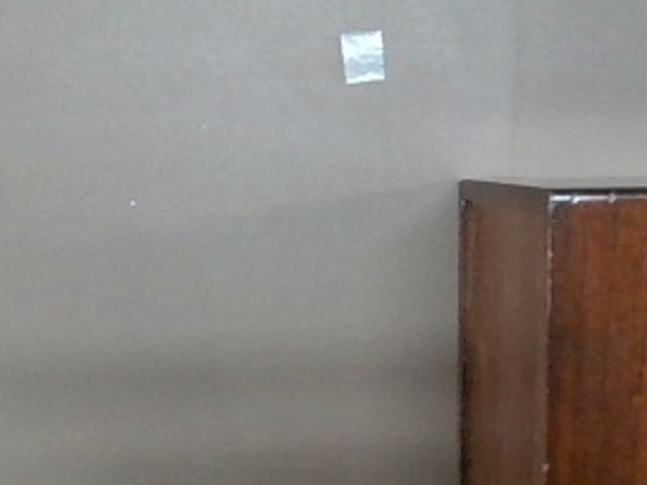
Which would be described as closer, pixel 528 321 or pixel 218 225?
pixel 528 321

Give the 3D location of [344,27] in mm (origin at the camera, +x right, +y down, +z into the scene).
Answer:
(13, -130, 566)

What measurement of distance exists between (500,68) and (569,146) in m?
0.065

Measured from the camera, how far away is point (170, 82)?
565mm

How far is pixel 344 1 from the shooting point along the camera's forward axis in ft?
1.853

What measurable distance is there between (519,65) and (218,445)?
30.2 cm

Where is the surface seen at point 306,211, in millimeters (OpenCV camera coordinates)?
(-10, -19, 575)

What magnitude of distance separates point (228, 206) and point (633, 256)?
0.275m

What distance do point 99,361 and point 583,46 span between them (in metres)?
0.358

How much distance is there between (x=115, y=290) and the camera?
0.575 meters

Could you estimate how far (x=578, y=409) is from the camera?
37.2cm

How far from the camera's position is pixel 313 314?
0.580 m

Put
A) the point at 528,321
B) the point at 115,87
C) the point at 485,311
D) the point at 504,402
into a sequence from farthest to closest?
1. the point at 115,87
2. the point at 485,311
3. the point at 504,402
4. the point at 528,321

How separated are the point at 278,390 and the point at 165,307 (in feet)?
0.289

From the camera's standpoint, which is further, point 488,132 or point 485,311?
point 488,132

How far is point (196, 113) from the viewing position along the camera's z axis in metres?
0.567

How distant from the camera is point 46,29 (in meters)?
0.560

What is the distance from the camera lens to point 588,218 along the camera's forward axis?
1.200 ft

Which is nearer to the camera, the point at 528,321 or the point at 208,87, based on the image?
the point at 528,321

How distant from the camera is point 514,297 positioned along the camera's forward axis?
42.6 centimetres

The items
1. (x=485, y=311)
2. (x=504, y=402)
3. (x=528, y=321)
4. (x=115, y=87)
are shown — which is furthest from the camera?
(x=115, y=87)

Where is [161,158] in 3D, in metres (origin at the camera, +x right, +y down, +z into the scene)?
(-0.100, -0.051, 0.569)

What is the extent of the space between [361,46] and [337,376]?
0.204 meters
